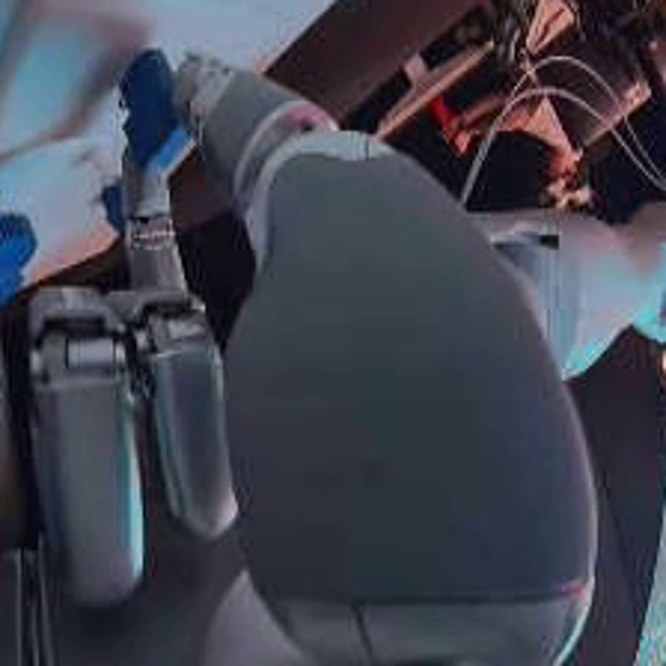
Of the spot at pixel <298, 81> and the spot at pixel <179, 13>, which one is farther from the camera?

the spot at pixel <298, 81>

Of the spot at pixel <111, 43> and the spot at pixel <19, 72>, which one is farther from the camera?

the spot at pixel <111, 43>

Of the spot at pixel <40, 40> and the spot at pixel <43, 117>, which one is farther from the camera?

the spot at pixel <43, 117>

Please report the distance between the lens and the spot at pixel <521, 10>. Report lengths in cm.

about 98.2 centimetres

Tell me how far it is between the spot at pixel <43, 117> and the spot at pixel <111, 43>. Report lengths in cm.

about 3.0 centimetres

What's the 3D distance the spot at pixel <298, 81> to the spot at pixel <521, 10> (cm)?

about 110.6 centimetres

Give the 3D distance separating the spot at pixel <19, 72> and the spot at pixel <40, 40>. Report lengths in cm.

about 1.0 centimetres

